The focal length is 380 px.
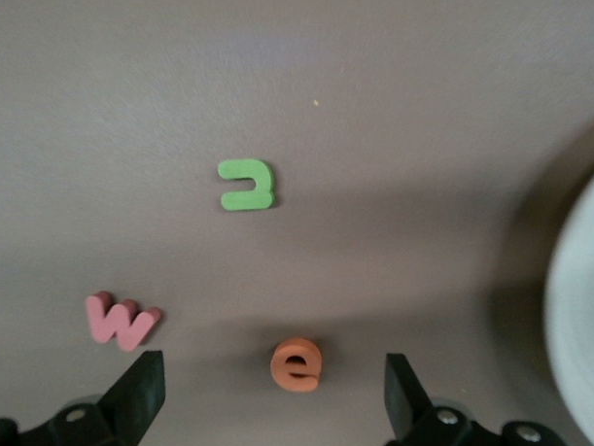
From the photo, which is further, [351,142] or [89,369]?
[89,369]

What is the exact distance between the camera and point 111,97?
18.0 cm

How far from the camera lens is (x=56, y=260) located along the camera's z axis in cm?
19.6

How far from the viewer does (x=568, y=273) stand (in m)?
0.155

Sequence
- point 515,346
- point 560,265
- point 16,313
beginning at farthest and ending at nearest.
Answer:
point 16,313, point 515,346, point 560,265

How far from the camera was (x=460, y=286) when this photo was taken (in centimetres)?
17.9

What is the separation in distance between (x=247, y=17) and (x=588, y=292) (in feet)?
0.646

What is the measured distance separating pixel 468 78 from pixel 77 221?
20.0cm

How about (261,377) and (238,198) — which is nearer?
(238,198)

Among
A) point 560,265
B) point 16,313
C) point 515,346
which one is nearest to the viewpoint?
point 560,265

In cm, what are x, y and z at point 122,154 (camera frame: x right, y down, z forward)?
(-8.5, -3.4, 18.4)

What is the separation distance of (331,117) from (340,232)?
0.178ft

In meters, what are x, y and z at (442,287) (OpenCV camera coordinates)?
(0.070, 0.031, 0.180)

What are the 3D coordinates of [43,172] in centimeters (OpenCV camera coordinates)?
(-12.7, -2.5, 18.9)

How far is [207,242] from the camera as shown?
0.187 meters

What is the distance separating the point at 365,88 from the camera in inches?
6.67

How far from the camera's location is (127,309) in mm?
190

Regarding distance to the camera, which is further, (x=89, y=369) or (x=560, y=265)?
(x=89, y=369)

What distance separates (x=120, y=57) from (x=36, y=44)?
41 mm

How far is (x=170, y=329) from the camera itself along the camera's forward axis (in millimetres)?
197

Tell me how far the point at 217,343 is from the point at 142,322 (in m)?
0.039

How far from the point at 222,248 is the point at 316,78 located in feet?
0.302

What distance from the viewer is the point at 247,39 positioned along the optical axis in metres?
0.171
